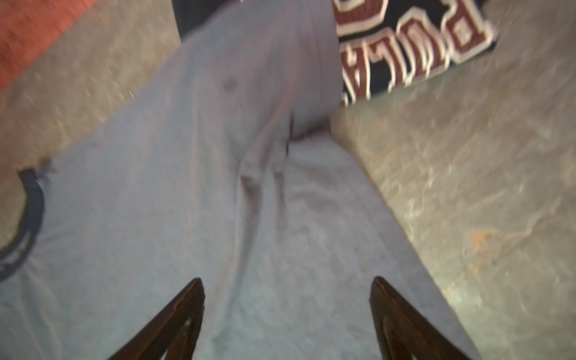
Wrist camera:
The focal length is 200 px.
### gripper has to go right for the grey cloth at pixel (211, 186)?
No

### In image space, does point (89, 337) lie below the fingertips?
Yes.

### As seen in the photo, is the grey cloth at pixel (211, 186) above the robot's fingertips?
Yes.

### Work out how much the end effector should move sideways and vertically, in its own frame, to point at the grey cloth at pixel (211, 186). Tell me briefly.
It's 8.7 centimeters left and 2.6 centimeters down.

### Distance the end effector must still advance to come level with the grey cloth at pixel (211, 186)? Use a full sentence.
For the fingertips to be even with the grey cloth at pixel (211, 186), the arm must advance 14.2 centimeters.

